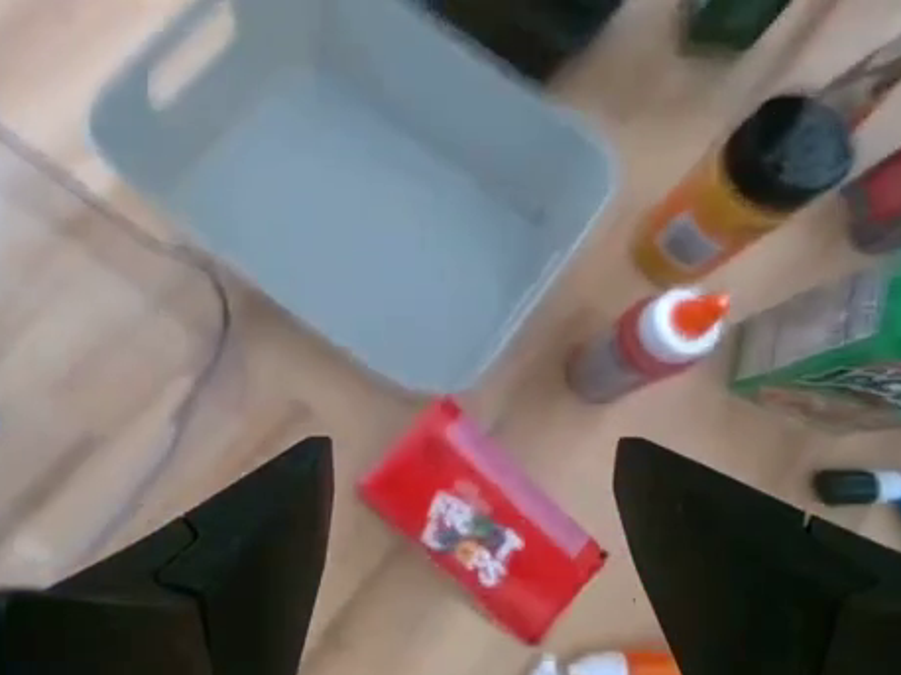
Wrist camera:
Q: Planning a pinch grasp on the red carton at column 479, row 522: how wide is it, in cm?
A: My estimate is 4 cm.
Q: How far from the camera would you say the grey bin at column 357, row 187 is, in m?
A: That's 0.34 m.
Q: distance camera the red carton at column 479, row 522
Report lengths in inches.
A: It's about 8 in away.
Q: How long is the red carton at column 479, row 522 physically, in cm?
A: Estimated 7 cm.
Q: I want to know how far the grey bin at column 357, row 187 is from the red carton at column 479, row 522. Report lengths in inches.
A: roughly 8 in
